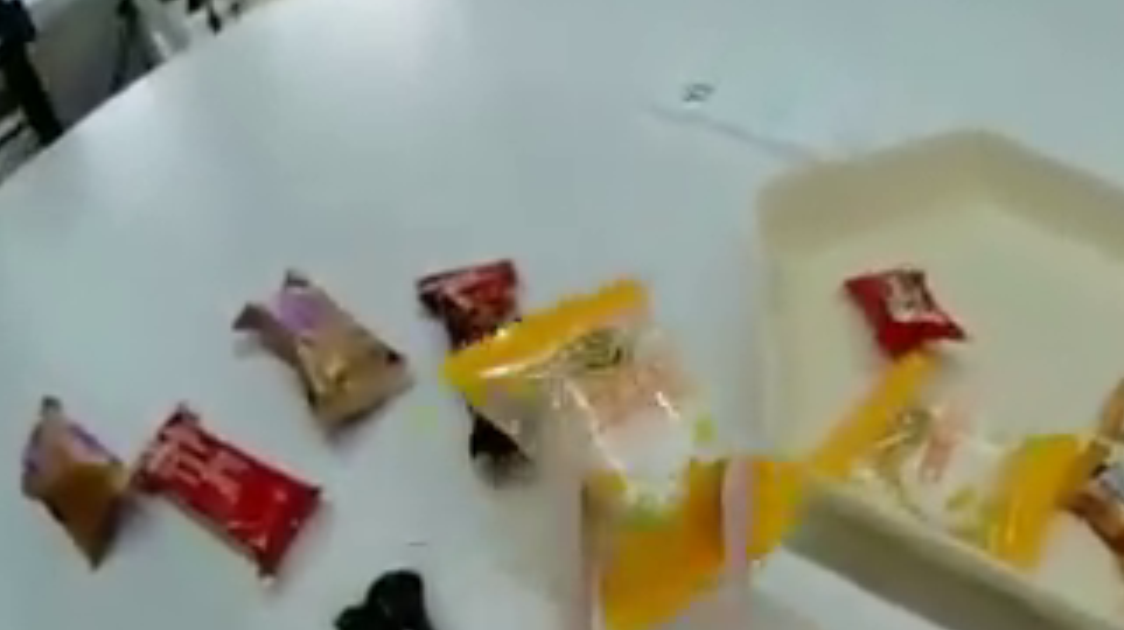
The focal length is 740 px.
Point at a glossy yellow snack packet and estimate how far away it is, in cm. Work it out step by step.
Location: (583, 362)
Endpoints: (536, 314), (686, 603)
Size in pixels = √((686 − 536)² + (603 − 314)²) = 326 px
Actual size ≈ 6.2 cm
Depth = focal length × actual size ÷ size in pixels = 740 × 6.2 ÷ 326 = 14.1 cm
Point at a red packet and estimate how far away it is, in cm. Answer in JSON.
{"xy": [232, 491], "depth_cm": 20.7}
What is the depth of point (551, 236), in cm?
29.3
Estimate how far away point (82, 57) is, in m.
1.699
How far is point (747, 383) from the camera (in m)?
0.239
